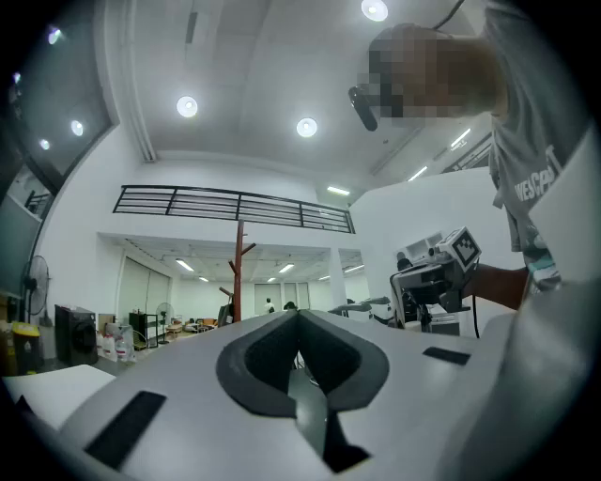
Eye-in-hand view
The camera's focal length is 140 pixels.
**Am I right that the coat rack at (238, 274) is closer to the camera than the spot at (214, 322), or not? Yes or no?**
yes

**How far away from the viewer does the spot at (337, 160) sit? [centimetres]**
around 403.4 centimetres

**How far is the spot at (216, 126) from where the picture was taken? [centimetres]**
around 256.6 centimetres

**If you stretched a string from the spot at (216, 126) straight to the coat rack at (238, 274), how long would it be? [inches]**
around 152.9 inches

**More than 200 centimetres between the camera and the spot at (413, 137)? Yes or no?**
yes

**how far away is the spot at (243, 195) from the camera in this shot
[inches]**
around 120.7 inches

